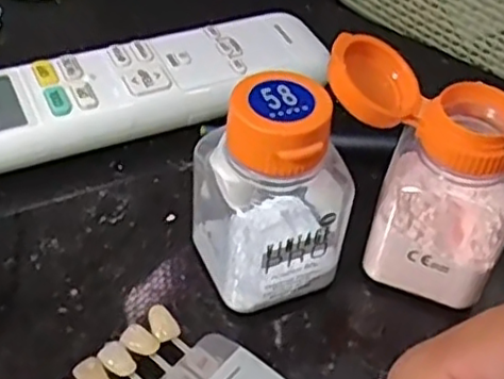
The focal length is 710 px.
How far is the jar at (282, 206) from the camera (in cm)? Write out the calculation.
Edge pixels: (269, 71), (269, 307)
Actual size ≈ 7.3 cm
Apparent size = 307 - 71 = 236 px
Distance = focal length × actual size / apparent size = 710 × 7.3 / 236 = 22.0 cm
